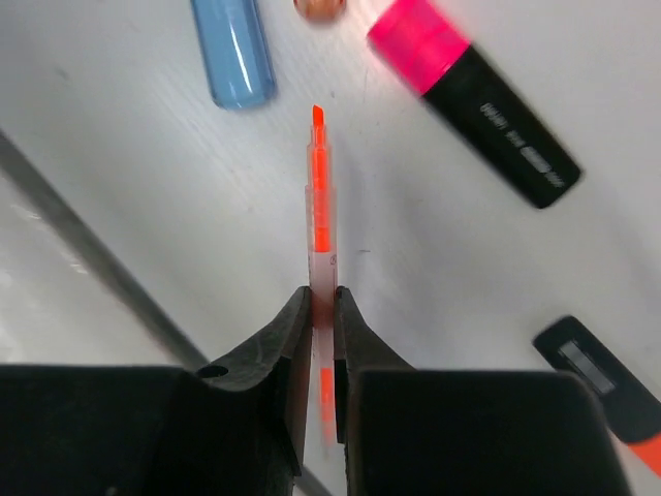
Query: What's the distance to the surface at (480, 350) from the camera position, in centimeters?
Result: 20.9 centimeters
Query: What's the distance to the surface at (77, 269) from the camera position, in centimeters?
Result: 21.0 centimeters
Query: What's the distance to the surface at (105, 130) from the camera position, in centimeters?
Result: 18.9 centimeters
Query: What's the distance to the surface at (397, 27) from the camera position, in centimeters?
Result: 15.2 centimeters
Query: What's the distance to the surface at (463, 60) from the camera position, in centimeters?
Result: 15.2 centimeters
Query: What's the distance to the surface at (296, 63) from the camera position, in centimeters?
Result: 17.2 centimeters
